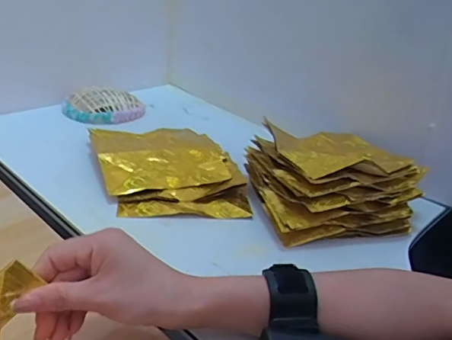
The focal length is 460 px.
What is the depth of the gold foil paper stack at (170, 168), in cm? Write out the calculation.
Opposite edges: (102, 174), (245, 176)
True span ≈ 18.4 cm
Apparent span = √((245 - 102)² + (176 - 174)²) = 143 px
Distance = focal length × true span / apparent span = 460 × 18.4 / 143 = 59.2 cm
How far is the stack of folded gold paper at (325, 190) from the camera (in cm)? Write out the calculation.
Opposite edges: (246, 170), (427, 170)
True span ≈ 21.7 cm
Apparent span = 427 - 246 = 181 px
Distance = focal length × true span / apparent span = 460 × 21.7 / 181 = 55.1 cm
